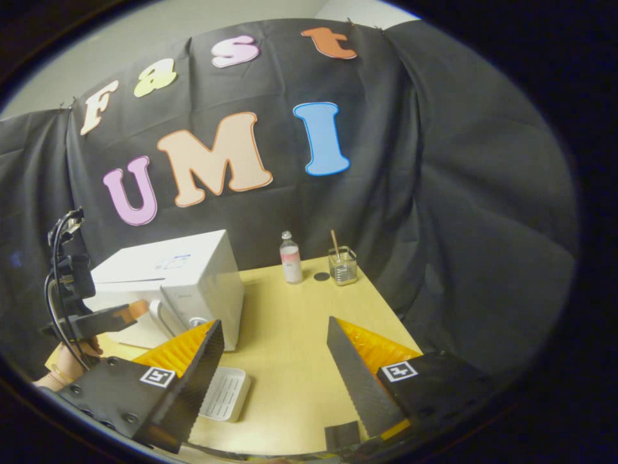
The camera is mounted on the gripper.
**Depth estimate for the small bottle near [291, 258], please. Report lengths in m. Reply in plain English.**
About 0.624 m from the camera.

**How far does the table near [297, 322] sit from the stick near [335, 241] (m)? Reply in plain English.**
Looks like 0.310 m.

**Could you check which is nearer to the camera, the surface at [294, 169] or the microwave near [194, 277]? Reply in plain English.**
The microwave near [194, 277] is nearer the lens.

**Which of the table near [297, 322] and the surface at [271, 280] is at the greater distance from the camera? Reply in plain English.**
I think the surface at [271, 280].

